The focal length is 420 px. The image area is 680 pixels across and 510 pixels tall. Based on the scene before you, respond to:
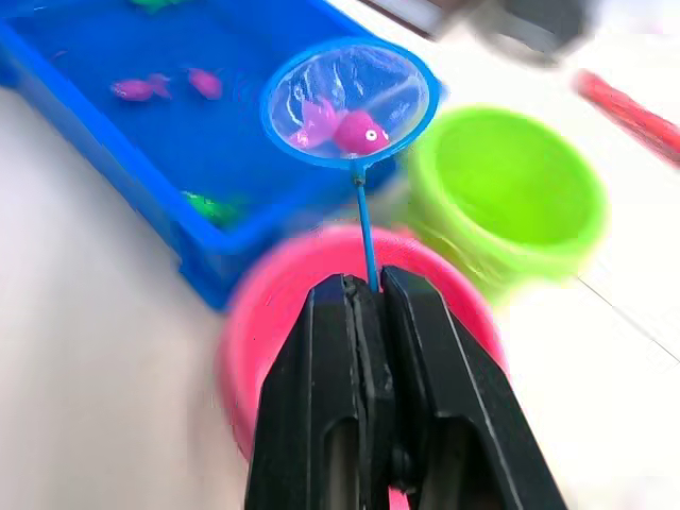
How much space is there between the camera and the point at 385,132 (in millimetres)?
175

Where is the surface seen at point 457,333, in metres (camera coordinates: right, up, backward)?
(0.019, -0.013, -0.067)

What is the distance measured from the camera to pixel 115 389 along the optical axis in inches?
8.55

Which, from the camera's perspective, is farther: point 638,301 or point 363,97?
point 638,301

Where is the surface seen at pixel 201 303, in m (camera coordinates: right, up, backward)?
(-0.083, -0.031, -0.248)

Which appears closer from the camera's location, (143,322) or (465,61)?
(143,322)

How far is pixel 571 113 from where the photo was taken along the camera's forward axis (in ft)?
1.452

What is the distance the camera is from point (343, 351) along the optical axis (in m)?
0.062

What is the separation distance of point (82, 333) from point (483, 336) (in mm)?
212

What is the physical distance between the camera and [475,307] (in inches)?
7.49

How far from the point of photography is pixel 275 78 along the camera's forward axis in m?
0.189

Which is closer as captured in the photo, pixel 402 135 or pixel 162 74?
pixel 402 135

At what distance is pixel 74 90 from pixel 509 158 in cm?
25.7

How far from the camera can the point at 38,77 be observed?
22.3cm

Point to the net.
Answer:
(351, 103)

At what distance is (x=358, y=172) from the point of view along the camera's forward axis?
0.172 metres

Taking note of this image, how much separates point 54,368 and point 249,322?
4.74 inches

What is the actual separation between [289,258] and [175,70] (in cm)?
23.2
